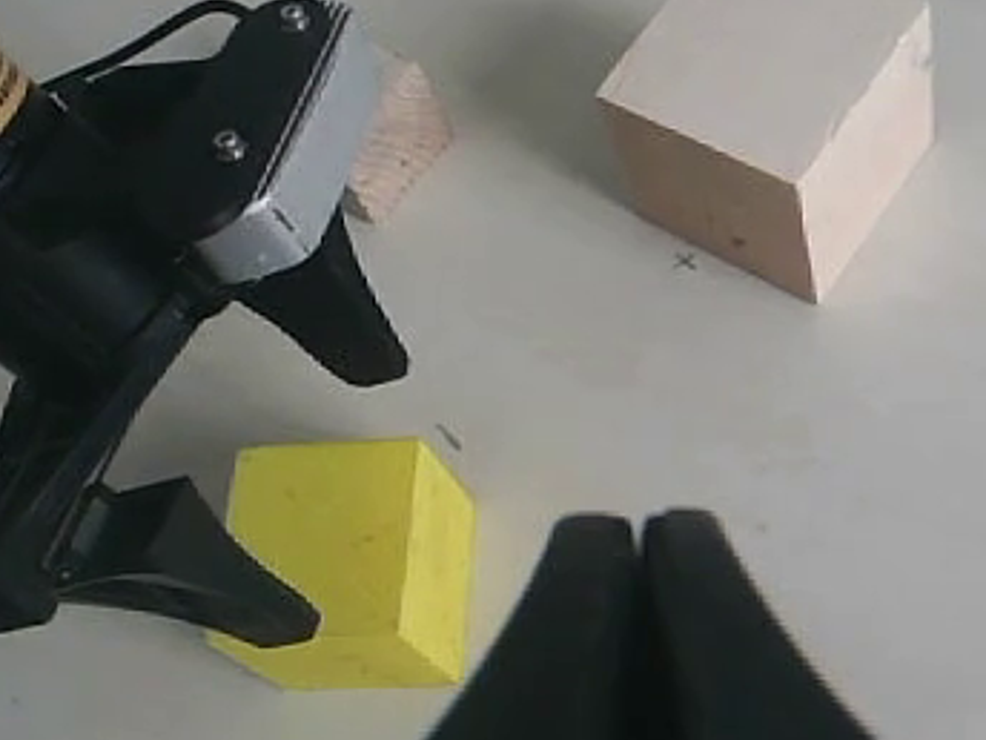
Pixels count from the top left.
(1) Is the gripper more to the left than the yellow cube at pixel (359, 526) is? Answer yes or no.
Solution: no
(2) What is the separation between the fingertips and the grained light-wood cube at pixel (769, 107)? (Unit: centimetres)
Solution: 33.8 cm
(3) What is the remaining forward travel for the fingers to reach the yellow cube at pixel (359, 526)? (Unit: centimetres)
Solution: 26.2 cm
